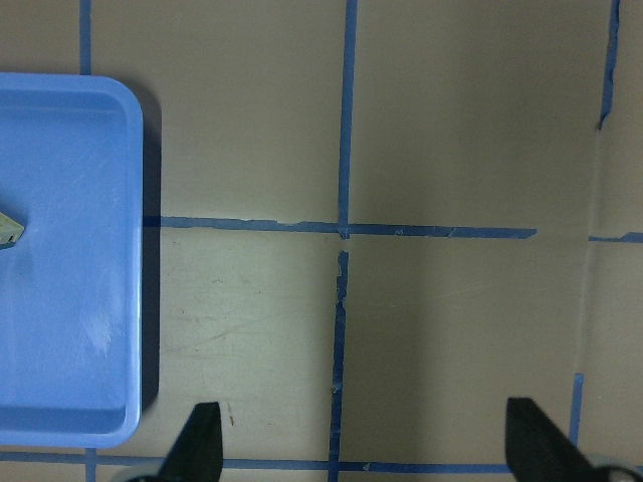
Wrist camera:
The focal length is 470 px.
Q1. How far away does the spot at [225, 198] sit from the point where this was shot, in centimetres?
A1. 43.7 centimeters

Q2. How much distance separates the camera from the spot at [349, 449], in centimetres?
A2. 46.4 centimeters

Q3. Tell me the distance from the viewpoint to the spot at [156, 457]. (Unit: centimetres)
A3. 46.1 centimeters

Q4. How far back from the lens is the spot at [159, 403], in centimetres?
A4. 45.5 centimeters

Q5. Find the real distance, not the image one, between the spot at [225, 198] and the spot at [120, 195]. (Unit: centimetres)
A5. 9.7 centimeters

Q6. How far are the spot at [519, 329] and the spot at [410, 78] from each other, in centimetres?
A6. 26.3 centimeters

Q7. In this picture, how far from the camera is the spot at [410, 78], in centimetres?
A7. 42.9 centimeters

